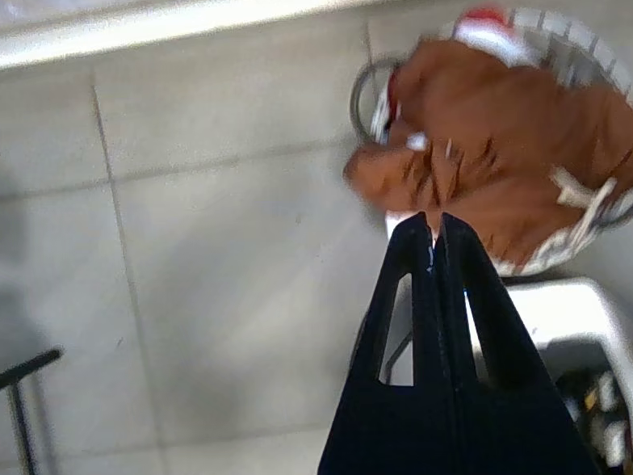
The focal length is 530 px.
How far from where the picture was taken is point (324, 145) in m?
1.148

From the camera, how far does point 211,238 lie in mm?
1221

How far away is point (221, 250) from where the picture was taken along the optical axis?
121.8cm

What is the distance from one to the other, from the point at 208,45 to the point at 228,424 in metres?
0.856

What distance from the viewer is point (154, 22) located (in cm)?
103.8

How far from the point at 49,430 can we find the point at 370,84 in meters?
1.162

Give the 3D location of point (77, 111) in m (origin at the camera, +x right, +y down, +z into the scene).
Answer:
(-0.528, -0.280, 1.253)

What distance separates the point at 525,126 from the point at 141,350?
1016 mm

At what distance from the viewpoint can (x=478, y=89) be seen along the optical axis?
2.136 ft

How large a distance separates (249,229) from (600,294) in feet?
2.412

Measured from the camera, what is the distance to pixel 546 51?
75.5 cm

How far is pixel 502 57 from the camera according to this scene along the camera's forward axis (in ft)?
2.215

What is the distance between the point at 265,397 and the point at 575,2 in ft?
3.529

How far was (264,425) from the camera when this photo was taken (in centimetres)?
123.6

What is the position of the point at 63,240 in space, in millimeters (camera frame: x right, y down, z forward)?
(-582, 7, 1295)

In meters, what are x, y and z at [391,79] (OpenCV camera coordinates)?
(0.108, -0.226, 0.749)

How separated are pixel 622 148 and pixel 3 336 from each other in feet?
4.565

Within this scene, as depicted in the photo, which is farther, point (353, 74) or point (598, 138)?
point (353, 74)

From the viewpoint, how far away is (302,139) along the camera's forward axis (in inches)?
45.59

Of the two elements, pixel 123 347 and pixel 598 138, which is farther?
pixel 123 347
